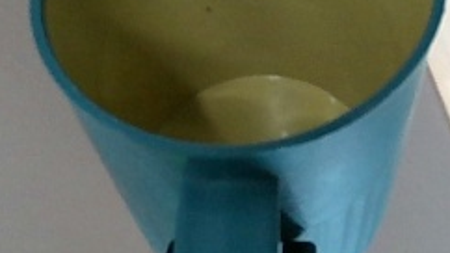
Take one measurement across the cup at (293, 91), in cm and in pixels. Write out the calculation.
Actual span ≈ 6.9 cm
Opposite edges: (112, 176), (438, 24)
Span in pixels = √((438 - 112)² + (176 - 24)²) = 360 px
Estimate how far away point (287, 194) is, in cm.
13.4
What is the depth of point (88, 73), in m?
0.165
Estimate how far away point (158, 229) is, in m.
0.157
